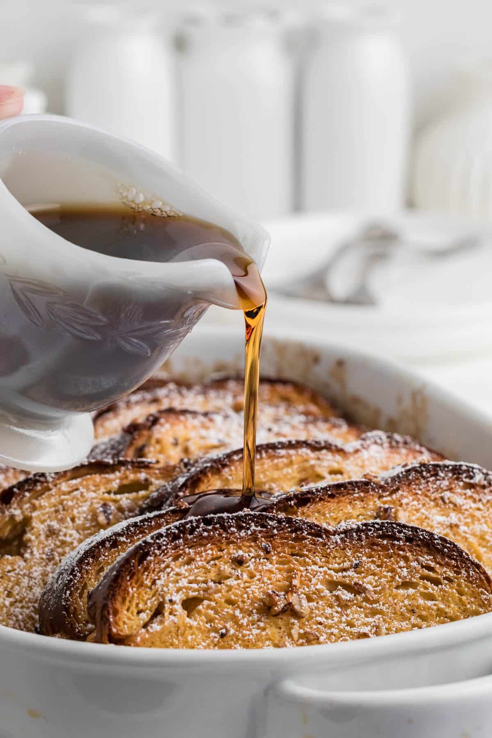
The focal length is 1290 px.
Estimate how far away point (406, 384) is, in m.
0.491
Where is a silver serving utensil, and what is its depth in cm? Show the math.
Location: (361, 265)
Endpoints: (280, 293), (475, 237)
Span in pixels = √((475 - 280)² + (293 - 237)²) = 203 px
True span ≈ 10.6 cm
Depth = focal length × true span / span in pixels = 1290 × 10.6 / 203 = 67.4 cm
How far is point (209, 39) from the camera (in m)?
0.831
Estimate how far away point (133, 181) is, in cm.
38.0
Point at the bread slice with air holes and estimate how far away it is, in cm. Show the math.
Location: (295, 466)
Endpoints: (144, 502), (436, 453)
Span in pixels = √((436 - 144)² + (502 - 453)²) = 296 px
True span ≈ 9.9 cm
Depth = focal length × true span / span in pixels = 1290 × 9.9 / 296 = 43.1 cm
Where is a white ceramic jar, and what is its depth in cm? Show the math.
Location: (238, 110)
Endpoints: (226, 16), (253, 217)
Span in pixels = √((253 - 226)² + (217 - 16)²) = 203 px
True span ≈ 13.4 cm
Depth = focal length × true span / span in pixels = 1290 × 13.4 / 203 = 85.2 cm
